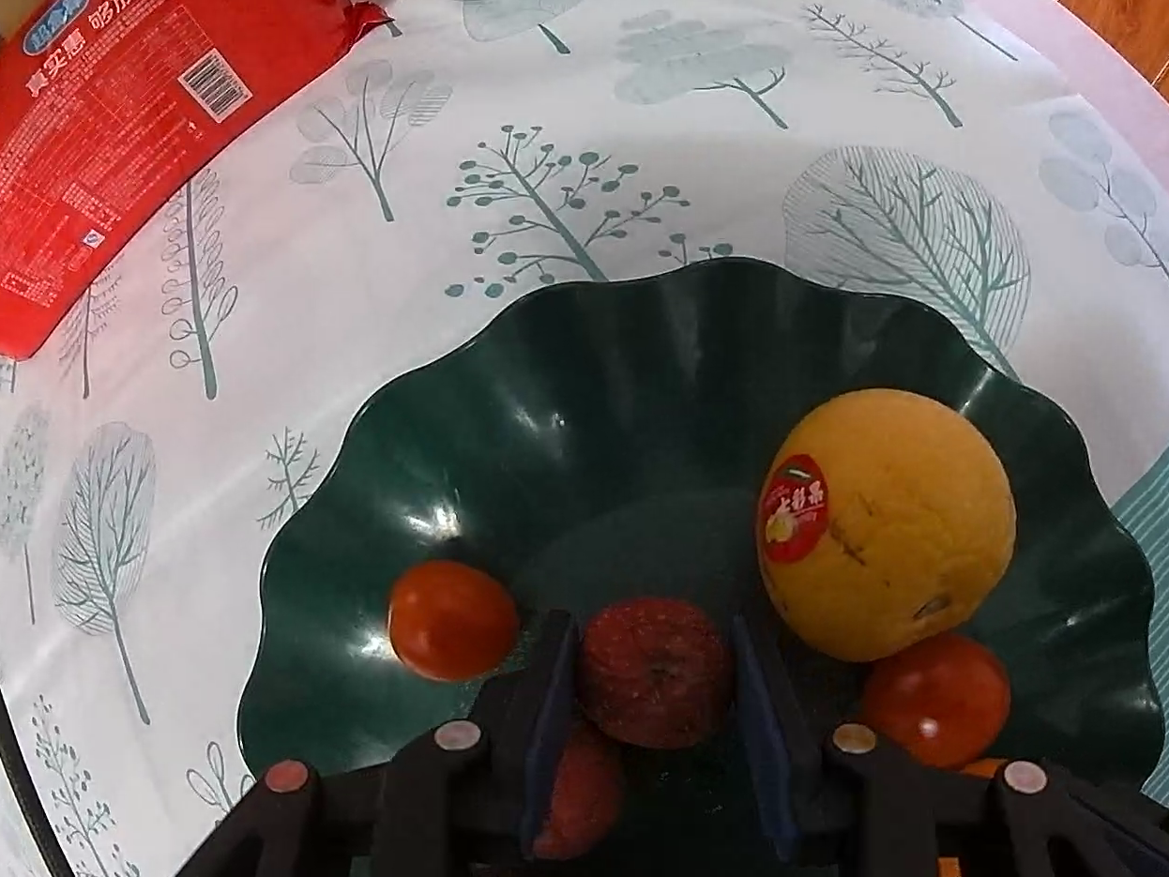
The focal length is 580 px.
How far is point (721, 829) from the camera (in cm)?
12.1
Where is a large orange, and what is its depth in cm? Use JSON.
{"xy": [903, 544], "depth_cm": 9.0}
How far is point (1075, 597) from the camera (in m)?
0.12
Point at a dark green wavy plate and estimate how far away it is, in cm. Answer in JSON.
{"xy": [590, 451], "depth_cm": 13.9}
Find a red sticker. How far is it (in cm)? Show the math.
Position in the image: (793, 506)
Opposite edges: (794, 455), (794, 561)
Apparent span = 561 - 455 = 106 px
Real span ~ 2.0 cm
Distance from the camera = focal length * real span / apparent span = 580 * 2.0 / 106 = 10.9 cm
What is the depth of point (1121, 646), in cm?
10.8
